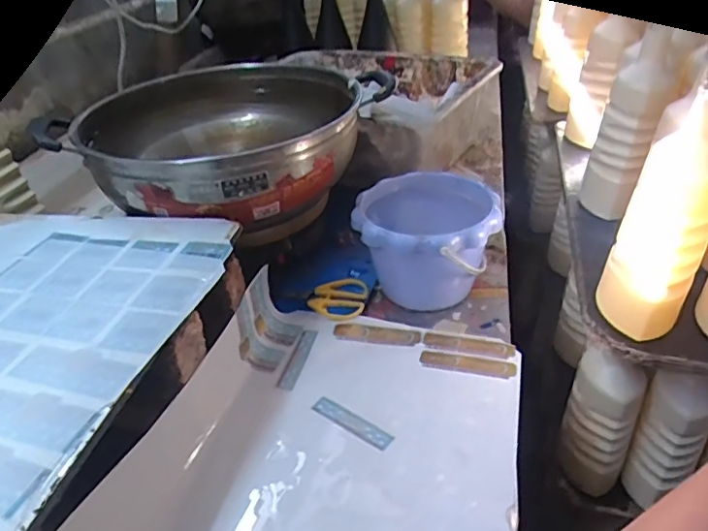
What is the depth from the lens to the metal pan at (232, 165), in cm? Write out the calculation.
Opposite edges: (26, 130), (351, 156)
Real size across the line of sight ≈ 39.2 cm
Size in the image = √((351 − 26)² + (156 − 130)²) = 326 px
Focal length ≈ 560 px
Distance from the camera = focal length × real size / size in the image = 560 × 39.2 / 326 = 67.3 cm
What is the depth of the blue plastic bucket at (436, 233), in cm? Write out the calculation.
Opposite edges: (350, 222), (503, 222)
Real size across the line of sight ≈ 17.1 cm
Size in the image = 503 − 350 = 153 px
Distance from the camera = focal length × real size / size in the image = 560 × 17.1 / 153 = 62.6 cm
